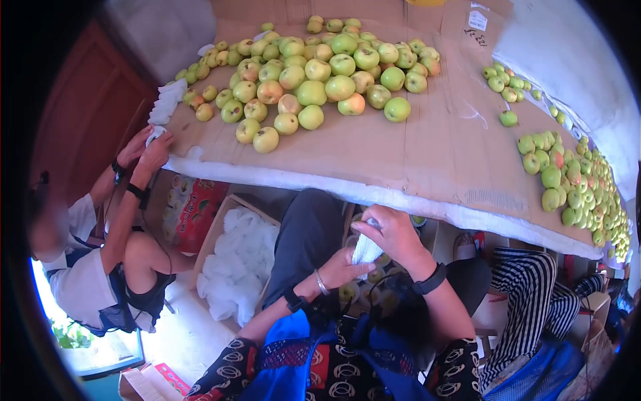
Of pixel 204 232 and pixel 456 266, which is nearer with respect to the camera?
pixel 456 266

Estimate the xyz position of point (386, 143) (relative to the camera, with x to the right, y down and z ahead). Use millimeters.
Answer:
(108, -149, 453)

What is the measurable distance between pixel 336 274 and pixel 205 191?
699mm

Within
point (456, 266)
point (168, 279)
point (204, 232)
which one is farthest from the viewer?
point (204, 232)

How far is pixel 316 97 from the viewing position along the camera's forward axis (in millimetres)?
419

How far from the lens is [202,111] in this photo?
18.43 inches

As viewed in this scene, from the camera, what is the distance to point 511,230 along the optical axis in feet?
1.292

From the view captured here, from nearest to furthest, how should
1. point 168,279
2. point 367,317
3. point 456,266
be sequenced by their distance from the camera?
point 367,317
point 456,266
point 168,279

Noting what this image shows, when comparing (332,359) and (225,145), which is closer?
(332,359)

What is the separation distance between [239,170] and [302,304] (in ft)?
1.109

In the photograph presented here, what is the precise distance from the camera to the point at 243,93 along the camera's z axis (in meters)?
0.427

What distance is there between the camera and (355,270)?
1.163ft

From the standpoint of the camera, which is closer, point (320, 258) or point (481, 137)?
point (320, 258)

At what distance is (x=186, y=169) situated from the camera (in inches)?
18.27

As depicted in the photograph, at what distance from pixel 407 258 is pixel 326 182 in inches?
9.08

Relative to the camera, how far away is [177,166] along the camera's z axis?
0.467 m

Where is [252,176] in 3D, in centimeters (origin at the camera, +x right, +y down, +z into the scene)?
(-20.5, -7.2, 44.5)

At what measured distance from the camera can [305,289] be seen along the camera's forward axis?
13.42 inches

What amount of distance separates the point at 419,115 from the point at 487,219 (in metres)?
0.318

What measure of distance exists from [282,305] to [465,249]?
0.770 m

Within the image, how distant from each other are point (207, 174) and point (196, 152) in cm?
9.2

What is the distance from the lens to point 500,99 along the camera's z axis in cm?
50.6

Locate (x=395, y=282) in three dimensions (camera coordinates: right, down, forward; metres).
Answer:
(0.097, 0.131, 0.333)
